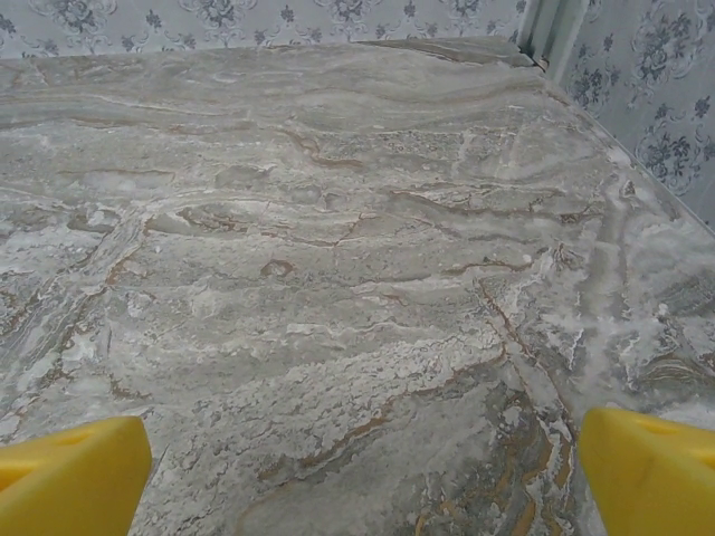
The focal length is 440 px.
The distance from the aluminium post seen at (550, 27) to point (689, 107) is 17.1cm.
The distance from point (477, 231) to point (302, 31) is 29.4cm.
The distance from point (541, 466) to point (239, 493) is 10.4cm.
